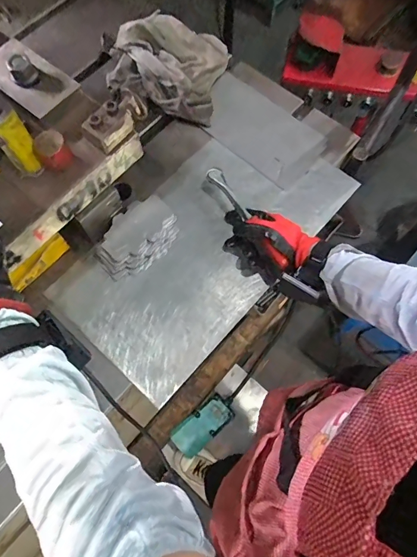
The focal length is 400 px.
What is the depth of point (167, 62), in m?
0.70
